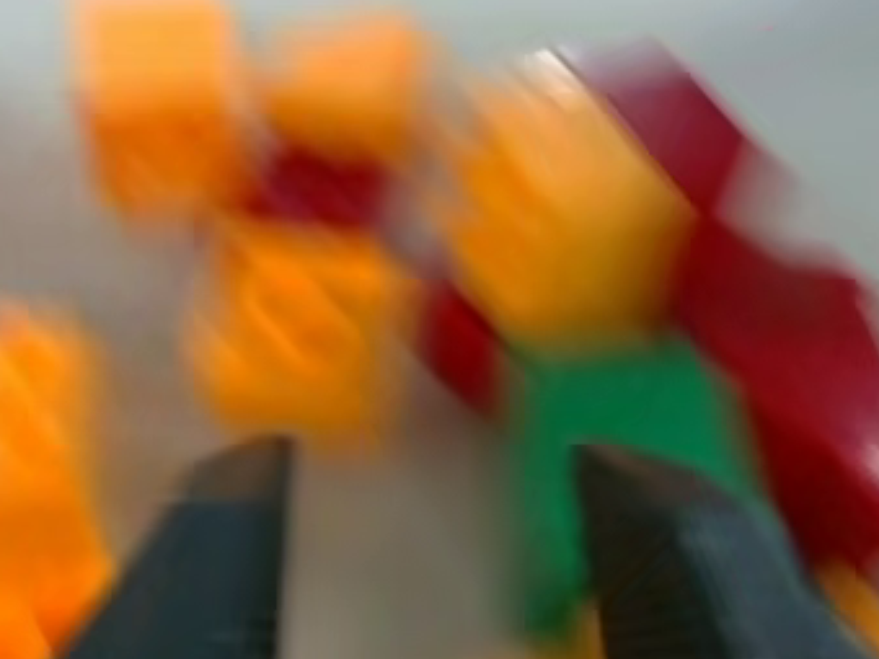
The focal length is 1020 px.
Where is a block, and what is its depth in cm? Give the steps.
Position in the image: (161, 78)
Opposite edges: (75, 103), (243, 94)
Span in the image = √((243 − 75)² + (103 − 94)²) = 168 px
True span ≈ 3.3 cm
Depth = focal length × true span / span in the image = 1020 × 3.3 / 168 = 20.0 cm
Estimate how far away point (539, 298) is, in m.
0.16
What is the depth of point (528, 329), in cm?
16.6
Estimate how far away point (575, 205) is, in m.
0.16
